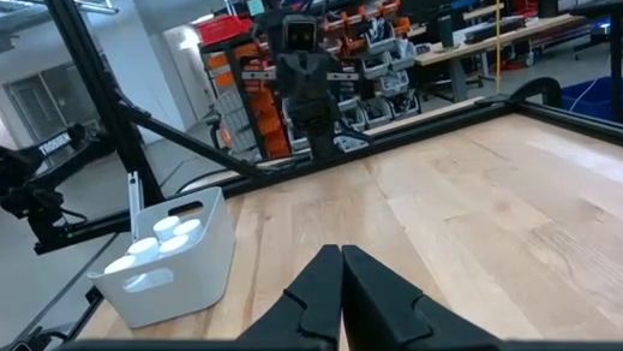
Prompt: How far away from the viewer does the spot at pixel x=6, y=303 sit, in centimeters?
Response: 269.6 centimeters

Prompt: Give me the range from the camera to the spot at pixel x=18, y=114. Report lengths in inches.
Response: 199.0 inches

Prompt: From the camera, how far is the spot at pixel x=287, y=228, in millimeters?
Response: 580 millimeters

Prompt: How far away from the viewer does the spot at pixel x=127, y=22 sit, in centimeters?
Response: 518.8 centimeters

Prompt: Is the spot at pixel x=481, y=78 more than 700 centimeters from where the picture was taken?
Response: no

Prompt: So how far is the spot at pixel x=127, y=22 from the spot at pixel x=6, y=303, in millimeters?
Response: 3890 millimeters

